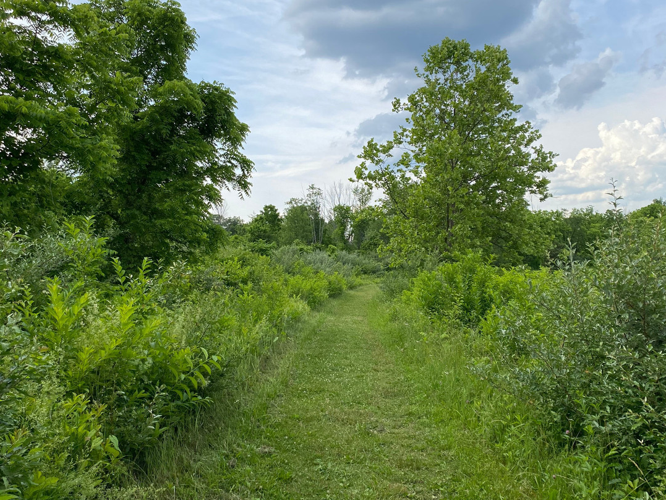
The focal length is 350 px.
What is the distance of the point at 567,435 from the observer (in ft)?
10.3

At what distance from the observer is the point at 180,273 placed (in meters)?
5.99

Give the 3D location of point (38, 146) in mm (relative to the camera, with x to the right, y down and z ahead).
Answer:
(-5432, -1899, 6374)

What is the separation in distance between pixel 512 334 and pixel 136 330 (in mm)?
3899

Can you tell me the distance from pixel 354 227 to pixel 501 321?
56297 mm

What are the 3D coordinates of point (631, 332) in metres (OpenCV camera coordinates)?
(2.54, 0.70, 2.95)

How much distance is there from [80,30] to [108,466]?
8345mm

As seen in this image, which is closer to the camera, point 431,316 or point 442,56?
point 431,316

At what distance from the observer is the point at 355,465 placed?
142 inches

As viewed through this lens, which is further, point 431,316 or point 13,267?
point 431,316

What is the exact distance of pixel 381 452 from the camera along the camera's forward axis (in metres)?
3.83

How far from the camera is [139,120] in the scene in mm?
10355

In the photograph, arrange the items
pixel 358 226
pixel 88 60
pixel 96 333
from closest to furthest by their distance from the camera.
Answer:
pixel 96 333, pixel 88 60, pixel 358 226

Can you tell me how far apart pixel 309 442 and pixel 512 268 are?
27.5 feet

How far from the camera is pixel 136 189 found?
10.2m

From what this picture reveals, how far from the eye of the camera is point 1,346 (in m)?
1.67

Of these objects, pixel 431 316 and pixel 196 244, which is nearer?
pixel 431 316

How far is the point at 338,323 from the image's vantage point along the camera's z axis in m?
11.7

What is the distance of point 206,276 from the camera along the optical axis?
8.92 metres

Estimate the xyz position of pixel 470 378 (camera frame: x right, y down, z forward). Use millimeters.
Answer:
(2005, 1867, 5029)

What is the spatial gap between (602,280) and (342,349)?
593 centimetres

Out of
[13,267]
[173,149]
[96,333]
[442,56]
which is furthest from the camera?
[442,56]

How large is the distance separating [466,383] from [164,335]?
13.5ft
